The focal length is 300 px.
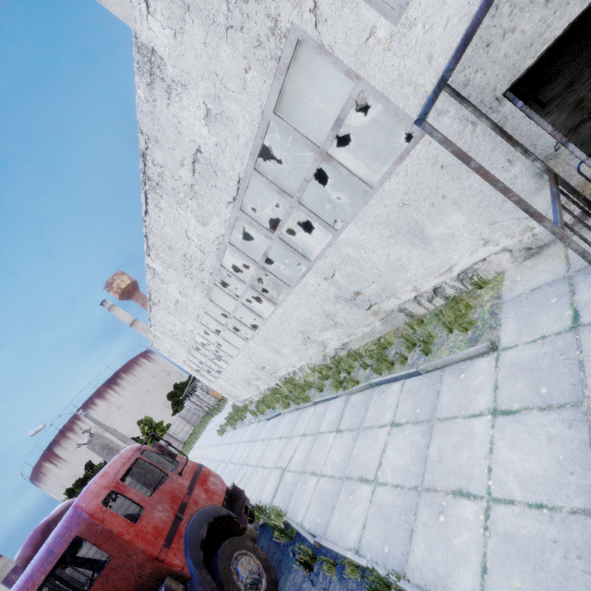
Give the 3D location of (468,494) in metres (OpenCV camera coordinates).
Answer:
(1.99, 2.29, 3.40)

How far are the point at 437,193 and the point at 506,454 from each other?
3845 mm

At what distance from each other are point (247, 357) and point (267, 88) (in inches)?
448

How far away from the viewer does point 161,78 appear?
5.76 meters

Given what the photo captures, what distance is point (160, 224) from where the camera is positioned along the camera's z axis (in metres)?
9.45

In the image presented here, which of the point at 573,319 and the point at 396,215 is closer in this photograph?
the point at 573,319

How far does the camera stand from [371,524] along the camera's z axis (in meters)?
4.36

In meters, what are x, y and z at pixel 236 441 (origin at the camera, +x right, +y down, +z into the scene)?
(-3.16, 7.89, 15.92)

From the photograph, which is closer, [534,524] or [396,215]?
[534,524]

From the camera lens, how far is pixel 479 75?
3707 mm

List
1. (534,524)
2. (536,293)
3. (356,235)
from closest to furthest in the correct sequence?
1. (534,524)
2. (536,293)
3. (356,235)

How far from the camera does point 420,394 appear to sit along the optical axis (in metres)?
5.23

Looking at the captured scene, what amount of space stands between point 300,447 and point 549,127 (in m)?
8.32

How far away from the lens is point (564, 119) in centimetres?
672

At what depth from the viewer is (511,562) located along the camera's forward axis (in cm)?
268

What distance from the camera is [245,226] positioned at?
1888 centimetres

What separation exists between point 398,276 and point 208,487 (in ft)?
19.7

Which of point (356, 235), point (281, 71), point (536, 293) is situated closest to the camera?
point (536, 293)

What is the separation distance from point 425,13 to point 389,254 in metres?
3.70

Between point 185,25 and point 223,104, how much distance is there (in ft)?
3.95

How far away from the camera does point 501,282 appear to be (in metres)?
5.23

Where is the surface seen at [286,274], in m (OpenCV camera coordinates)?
(-0.56, -1.34, 19.00)

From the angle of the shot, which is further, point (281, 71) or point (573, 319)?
point (281, 71)
